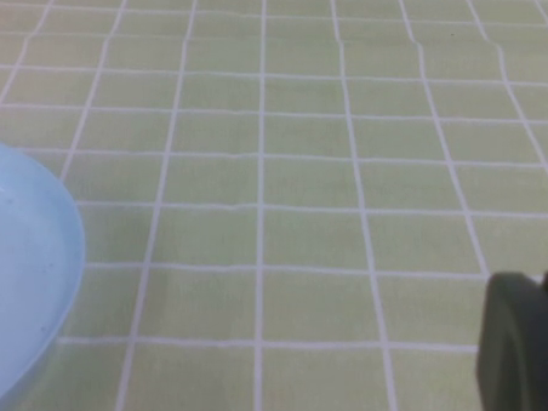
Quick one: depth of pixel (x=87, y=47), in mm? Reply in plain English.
Close to 510 mm.
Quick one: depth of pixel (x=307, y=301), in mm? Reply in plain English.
Close to 341 mm.
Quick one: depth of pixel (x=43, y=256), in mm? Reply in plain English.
Close to 344 mm.
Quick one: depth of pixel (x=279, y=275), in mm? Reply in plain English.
Close to 352 mm.
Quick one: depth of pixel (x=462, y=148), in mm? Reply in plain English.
Close to 439 mm.
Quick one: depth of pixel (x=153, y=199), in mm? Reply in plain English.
Close to 390 mm.
